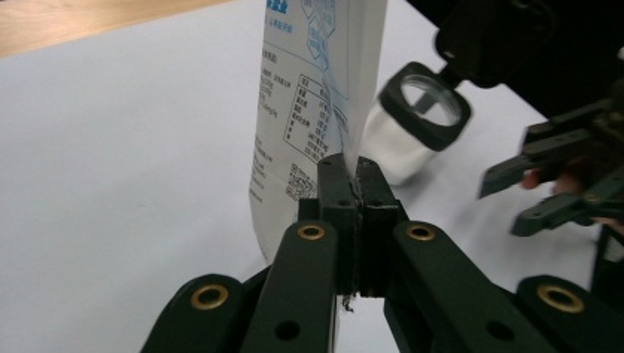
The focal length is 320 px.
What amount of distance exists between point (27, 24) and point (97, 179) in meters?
0.185

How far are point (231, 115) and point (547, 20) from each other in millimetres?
267

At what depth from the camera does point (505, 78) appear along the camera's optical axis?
10.87 inches

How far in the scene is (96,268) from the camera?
196 mm

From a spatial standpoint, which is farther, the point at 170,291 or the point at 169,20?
the point at 169,20

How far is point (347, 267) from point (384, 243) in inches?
0.45

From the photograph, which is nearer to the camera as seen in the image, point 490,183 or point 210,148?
point 490,183

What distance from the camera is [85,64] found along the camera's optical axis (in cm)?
26.7

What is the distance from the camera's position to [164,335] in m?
0.050

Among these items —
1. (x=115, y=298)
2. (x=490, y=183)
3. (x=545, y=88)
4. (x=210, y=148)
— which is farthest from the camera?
(x=545, y=88)

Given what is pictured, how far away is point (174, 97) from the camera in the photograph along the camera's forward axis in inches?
11.04

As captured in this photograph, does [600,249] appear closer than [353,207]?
No

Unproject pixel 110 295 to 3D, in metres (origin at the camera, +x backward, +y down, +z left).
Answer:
(-0.192, 0.071, 0.120)

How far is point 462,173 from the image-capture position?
364mm

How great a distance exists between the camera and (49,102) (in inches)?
9.45

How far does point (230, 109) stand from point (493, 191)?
229mm

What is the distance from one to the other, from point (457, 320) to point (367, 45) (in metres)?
0.067

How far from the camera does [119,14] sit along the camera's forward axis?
335 mm

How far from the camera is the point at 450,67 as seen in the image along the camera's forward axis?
0.293 meters

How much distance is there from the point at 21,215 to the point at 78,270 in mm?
50

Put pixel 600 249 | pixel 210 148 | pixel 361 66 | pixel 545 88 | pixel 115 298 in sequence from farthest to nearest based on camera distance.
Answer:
1. pixel 545 88
2. pixel 600 249
3. pixel 210 148
4. pixel 115 298
5. pixel 361 66

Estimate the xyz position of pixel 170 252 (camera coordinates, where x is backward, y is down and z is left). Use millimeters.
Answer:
(-216, 51, 95)

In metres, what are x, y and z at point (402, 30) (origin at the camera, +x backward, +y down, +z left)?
(-0.485, -0.220, -0.137)
